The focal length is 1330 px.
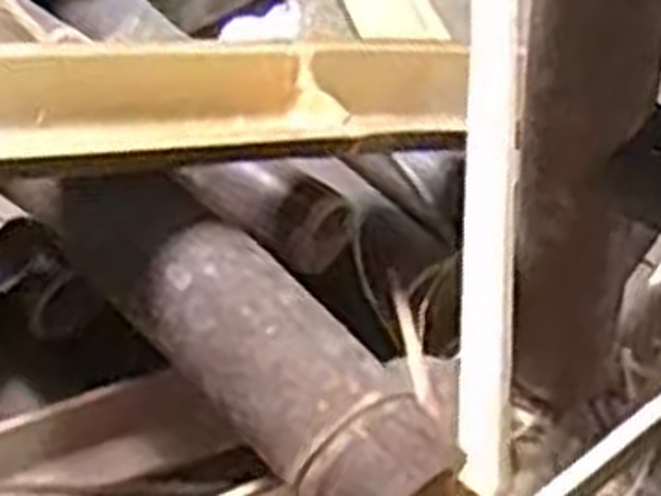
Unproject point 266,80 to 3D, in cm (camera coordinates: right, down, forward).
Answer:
(-4.0, -10.5, 83.3)

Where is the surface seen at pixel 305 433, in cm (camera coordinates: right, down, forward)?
(-1.3, 9.8, 70.7)

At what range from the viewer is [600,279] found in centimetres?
78.0

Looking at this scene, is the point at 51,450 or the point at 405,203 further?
the point at 405,203

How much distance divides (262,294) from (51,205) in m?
0.14

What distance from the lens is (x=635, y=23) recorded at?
25.24 inches

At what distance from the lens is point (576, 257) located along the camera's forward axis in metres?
0.77

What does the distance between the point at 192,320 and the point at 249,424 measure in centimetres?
6.4

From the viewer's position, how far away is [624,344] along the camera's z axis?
0.90m

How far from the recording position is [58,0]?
106.0 centimetres

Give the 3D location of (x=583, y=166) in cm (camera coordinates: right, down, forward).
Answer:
(13.3, -4.3, 69.6)

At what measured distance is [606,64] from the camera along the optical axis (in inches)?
25.68

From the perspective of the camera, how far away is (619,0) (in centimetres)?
62.9

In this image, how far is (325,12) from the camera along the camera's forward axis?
1137mm

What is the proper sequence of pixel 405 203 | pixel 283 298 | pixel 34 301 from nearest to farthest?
pixel 283 298 < pixel 34 301 < pixel 405 203

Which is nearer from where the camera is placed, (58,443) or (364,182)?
(58,443)

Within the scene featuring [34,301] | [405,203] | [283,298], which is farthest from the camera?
[405,203]

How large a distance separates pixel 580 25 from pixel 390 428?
0.738 ft

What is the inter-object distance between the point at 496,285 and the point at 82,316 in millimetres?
260

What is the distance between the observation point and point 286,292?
737 millimetres

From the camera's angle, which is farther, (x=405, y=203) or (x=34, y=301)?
(x=405, y=203)

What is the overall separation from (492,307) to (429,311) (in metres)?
0.07

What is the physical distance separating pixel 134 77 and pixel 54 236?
10.6 cm
